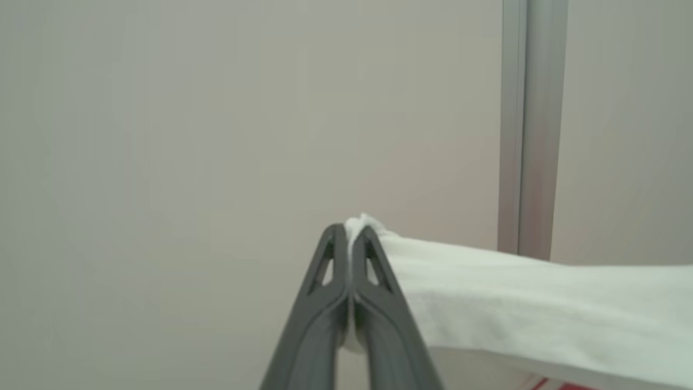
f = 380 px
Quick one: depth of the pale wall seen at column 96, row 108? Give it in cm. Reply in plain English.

I'd say 29.9 cm.

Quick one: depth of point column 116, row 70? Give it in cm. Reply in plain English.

I'd say 29.7 cm.

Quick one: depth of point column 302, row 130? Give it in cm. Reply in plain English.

I'd say 34.3 cm.

